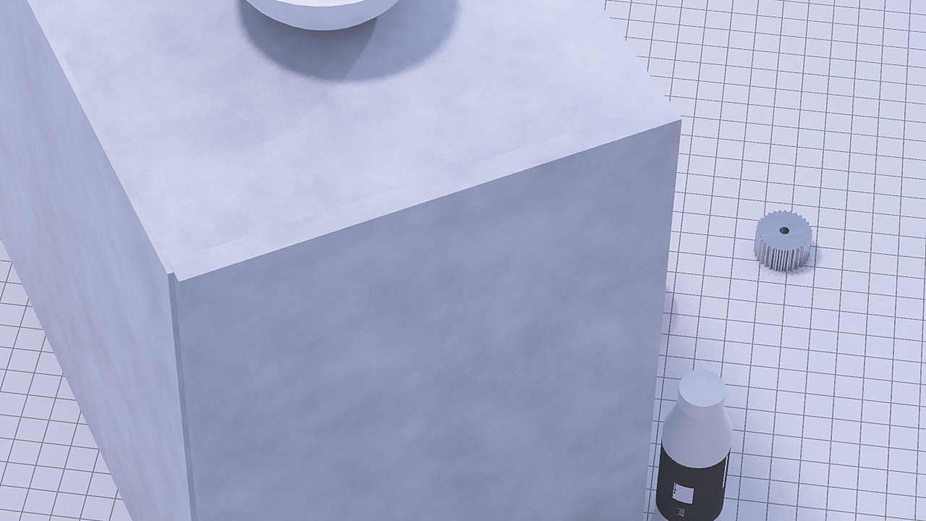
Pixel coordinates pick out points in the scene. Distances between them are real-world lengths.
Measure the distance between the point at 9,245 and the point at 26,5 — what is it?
396 mm

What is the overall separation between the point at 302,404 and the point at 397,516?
152 millimetres

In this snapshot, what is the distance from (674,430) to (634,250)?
194 millimetres

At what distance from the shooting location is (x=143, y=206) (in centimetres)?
158.5

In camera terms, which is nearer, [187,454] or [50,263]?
[187,454]

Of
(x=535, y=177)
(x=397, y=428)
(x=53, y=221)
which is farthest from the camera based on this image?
(x=53, y=221)

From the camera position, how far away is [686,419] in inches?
72.61

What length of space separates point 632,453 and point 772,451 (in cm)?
15.7

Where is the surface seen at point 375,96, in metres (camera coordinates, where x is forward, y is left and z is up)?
(1.643, 0.050, 0.093)

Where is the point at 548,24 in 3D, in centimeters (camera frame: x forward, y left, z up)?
(168.4, -4.9, 13.7)

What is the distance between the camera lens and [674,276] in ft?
6.815

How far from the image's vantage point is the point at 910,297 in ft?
6.782

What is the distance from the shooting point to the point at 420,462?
176.1cm

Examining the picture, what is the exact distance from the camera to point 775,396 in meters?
2.005

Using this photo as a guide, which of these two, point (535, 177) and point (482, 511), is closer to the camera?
point (535, 177)

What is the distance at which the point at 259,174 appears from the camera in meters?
1.602

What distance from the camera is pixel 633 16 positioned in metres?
2.256

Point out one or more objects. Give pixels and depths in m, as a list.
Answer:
- gear [783,241]: 2.071 m
